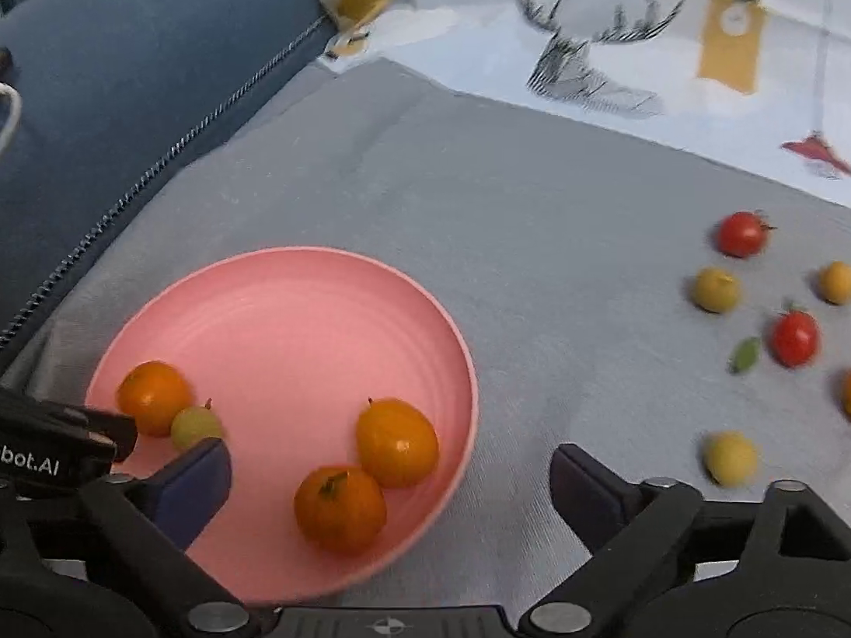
Q1. width of the orange at (338, 505)? (Unit: cm) Return JSON.
A1. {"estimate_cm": 3.8}

Q2. What distance separates the orange at (338, 505) from the camera? (Unit: cm) Return JSON.
A2. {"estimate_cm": 22.9}

Q3. Of the two, the scattered fruit at (156, 389) and the grey cloth at (562, 238), which one is farther back? Return JSON.
A3. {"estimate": "grey cloth"}

Q4. What depth does the camera see the pink plate at? (Unit: cm) Return JSON.
A4. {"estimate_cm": 31.4}

